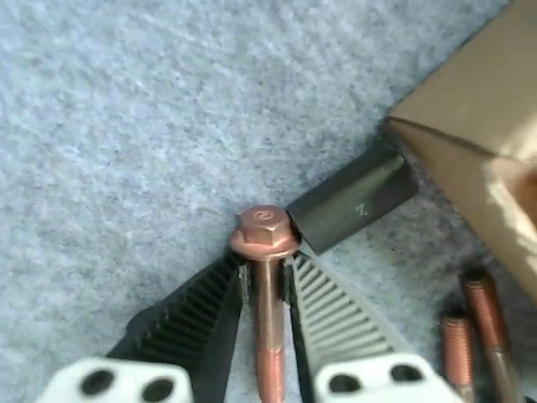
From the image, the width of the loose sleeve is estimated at 2 cm.
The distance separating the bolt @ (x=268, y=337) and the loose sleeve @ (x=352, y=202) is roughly 5 cm.
